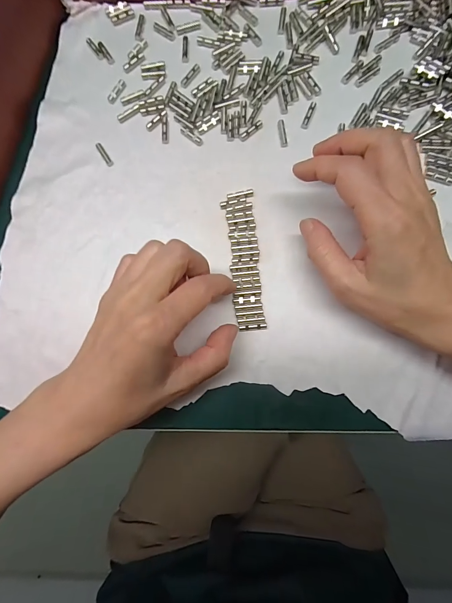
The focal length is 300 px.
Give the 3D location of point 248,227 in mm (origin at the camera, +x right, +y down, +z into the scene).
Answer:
(17, -55, 227)

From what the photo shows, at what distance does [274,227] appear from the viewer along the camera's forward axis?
0.746ft

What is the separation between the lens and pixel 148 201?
0.791ft

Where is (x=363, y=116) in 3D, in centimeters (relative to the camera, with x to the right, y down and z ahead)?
(10.4, -14.0, 23.0)

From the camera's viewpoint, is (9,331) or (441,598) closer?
(9,331)

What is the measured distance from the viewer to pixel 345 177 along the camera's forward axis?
0.16 metres

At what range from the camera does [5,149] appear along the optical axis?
0.26 m

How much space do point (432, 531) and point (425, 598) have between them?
0.07 metres

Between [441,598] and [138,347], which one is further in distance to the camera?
[441,598]

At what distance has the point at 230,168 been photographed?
0.24 metres

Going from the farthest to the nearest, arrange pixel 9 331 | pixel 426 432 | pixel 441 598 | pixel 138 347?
pixel 441 598, pixel 9 331, pixel 426 432, pixel 138 347

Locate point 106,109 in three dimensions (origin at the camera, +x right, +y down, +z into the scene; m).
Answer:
(-0.098, -0.158, 0.250)

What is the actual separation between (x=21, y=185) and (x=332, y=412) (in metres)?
0.30

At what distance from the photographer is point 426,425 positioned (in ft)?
0.67

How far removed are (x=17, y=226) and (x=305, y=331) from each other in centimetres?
24.2

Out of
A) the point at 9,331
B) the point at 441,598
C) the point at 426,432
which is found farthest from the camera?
the point at 441,598

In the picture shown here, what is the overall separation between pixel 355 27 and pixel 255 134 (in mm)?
115

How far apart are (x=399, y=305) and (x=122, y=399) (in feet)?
0.53

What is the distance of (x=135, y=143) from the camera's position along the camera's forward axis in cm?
24.6

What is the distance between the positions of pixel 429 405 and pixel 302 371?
0.09 metres

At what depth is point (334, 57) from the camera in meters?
0.24

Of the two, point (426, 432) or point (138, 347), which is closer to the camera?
point (138, 347)

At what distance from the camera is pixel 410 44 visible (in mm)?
233
